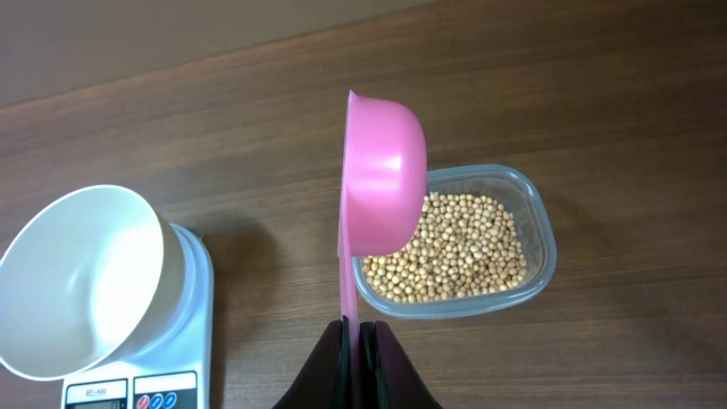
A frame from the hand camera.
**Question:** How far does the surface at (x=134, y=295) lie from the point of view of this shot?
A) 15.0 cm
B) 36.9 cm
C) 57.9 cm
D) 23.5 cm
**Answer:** B) 36.9 cm

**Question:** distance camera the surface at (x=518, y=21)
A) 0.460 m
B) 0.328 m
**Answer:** A) 0.460 m

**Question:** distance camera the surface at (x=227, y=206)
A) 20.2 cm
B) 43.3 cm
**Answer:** B) 43.3 cm

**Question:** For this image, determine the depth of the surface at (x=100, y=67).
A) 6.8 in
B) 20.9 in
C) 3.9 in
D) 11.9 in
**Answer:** B) 20.9 in

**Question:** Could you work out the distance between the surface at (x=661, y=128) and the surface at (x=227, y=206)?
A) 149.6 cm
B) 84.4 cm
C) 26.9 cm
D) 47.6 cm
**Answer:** D) 47.6 cm

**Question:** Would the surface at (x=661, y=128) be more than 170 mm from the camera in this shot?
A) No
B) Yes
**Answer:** B) Yes

